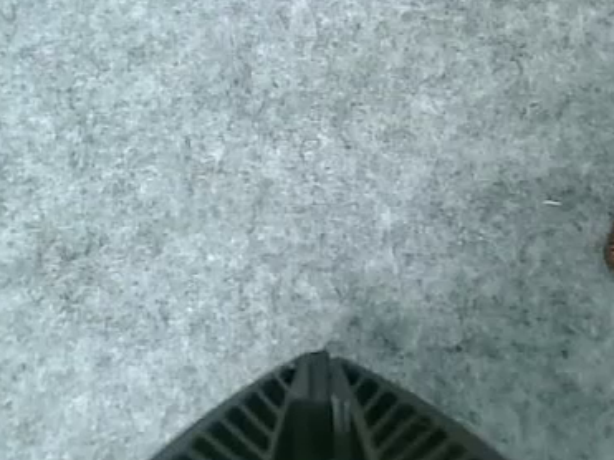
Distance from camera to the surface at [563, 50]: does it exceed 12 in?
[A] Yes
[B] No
B
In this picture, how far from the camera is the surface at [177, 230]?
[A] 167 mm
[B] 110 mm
A
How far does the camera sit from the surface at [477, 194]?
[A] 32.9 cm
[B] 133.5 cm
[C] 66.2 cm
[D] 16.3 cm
D
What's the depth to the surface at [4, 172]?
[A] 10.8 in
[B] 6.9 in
B
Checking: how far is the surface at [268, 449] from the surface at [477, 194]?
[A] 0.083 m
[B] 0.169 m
A
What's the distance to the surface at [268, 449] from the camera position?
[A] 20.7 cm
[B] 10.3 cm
B
